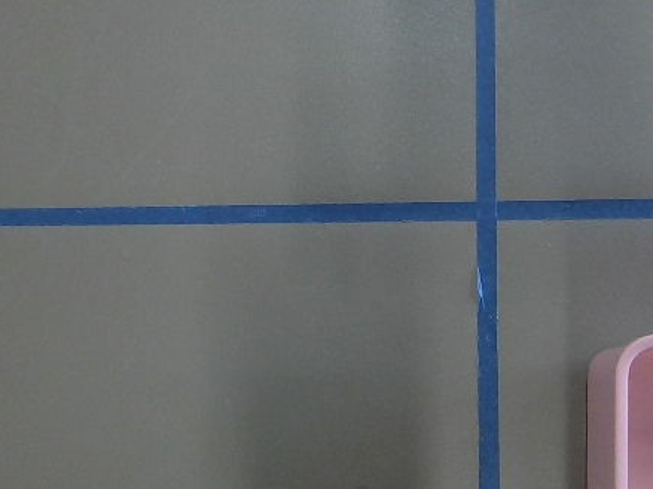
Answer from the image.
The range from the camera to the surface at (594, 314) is 33.2 cm.
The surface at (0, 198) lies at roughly 39.7 cm from the camera.
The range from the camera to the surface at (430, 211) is 35.2 cm.
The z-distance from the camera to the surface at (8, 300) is 39.0 cm.
